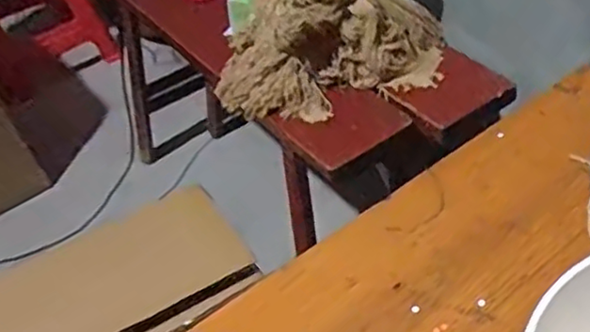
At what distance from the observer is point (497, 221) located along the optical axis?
0.51 meters

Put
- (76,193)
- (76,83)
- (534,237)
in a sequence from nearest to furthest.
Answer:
1. (534,237)
2. (76,193)
3. (76,83)

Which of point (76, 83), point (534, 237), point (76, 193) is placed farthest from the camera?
point (76, 83)

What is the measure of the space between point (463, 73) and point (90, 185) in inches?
42.32

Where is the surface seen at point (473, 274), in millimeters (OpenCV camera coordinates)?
(137, 83, 481)

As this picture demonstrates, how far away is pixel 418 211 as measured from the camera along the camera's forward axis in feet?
1.77

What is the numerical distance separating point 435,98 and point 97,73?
5.199 feet

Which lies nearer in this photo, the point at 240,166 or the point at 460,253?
the point at 460,253

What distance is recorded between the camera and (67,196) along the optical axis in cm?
174.6

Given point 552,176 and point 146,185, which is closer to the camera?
point 552,176

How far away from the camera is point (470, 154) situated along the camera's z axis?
22.68 inches

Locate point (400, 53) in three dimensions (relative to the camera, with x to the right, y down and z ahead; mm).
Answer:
(169, -180, 1027)

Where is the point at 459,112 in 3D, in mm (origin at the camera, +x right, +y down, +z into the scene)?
(258, -85, 996)

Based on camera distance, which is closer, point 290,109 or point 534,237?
point 534,237

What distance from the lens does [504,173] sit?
0.55m

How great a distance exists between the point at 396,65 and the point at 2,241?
46.02 inches

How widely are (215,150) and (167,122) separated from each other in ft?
0.48

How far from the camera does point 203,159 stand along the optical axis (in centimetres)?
188.6

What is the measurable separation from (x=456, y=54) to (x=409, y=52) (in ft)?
0.34

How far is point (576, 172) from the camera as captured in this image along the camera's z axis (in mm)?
529

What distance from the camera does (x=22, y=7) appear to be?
2.39m

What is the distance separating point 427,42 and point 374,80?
0.12m

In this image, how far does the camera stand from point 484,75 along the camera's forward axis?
1009 millimetres
